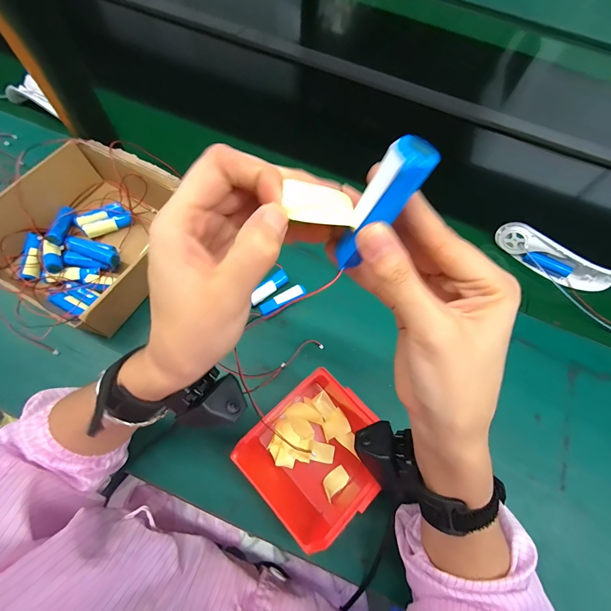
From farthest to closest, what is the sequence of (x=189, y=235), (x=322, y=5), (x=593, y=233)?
(x=322, y=5), (x=593, y=233), (x=189, y=235)

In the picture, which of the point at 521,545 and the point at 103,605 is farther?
the point at 521,545

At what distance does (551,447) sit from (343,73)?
958mm

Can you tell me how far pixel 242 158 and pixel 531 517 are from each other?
19.10 inches

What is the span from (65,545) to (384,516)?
0.984 feet

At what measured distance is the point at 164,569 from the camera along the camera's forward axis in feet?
0.781

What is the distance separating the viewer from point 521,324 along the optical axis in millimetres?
464

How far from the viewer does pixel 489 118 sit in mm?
816

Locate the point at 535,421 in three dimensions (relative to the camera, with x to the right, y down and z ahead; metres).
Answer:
(0.296, 0.149, 0.399)

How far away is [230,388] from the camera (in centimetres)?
23.2

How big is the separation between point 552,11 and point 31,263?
180.6 centimetres

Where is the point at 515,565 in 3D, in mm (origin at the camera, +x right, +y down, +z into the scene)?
(164, 203, 243)

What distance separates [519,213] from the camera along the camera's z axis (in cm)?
149.0

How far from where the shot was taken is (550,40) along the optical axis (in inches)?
49.05

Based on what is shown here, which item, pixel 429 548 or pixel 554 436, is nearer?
pixel 429 548

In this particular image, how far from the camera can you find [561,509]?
363mm

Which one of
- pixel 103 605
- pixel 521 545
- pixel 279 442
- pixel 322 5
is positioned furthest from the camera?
pixel 322 5

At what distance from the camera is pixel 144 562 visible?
22.8 cm

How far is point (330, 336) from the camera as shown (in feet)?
1.415

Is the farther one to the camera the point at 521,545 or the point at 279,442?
the point at 279,442

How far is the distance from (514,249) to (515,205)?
4.213 ft

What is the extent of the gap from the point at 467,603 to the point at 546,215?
163.1 centimetres

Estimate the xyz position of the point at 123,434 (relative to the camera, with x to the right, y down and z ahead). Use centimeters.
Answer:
(-17.0, 12.1, 29.1)
